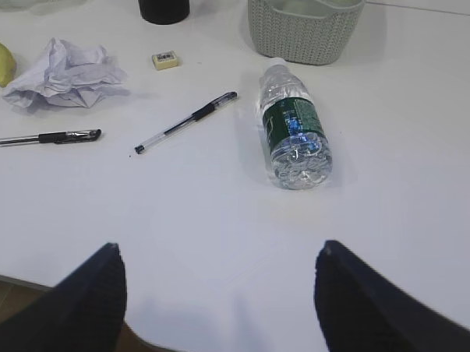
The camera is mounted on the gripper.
Q: Seen from the camera, to align the gripper with the bottle @ (301, 155), should I move the gripper right or left?
A: Right
Q: If grasping right here misses the bottle @ (301, 155), should the retry be further to the right or left in the camera view?
A: Right
